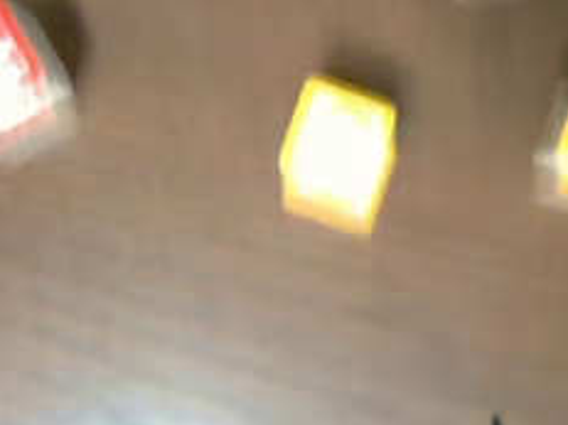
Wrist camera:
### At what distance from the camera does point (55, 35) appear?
28.0 cm

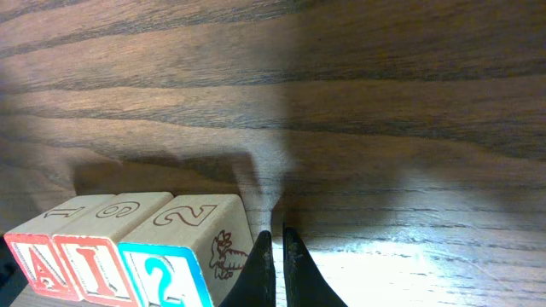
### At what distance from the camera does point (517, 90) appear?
6.3 cm

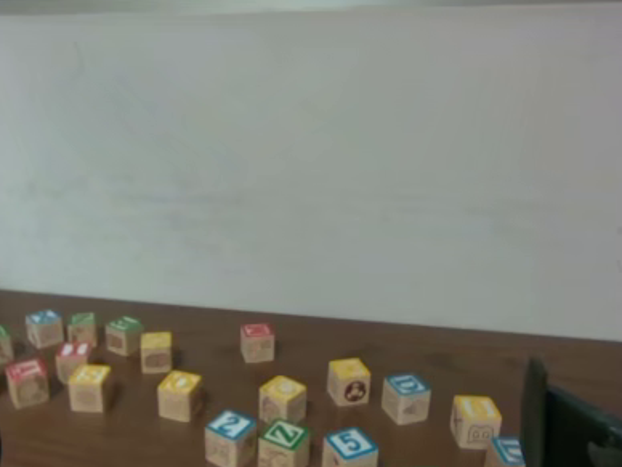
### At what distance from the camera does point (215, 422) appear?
39.5 cm

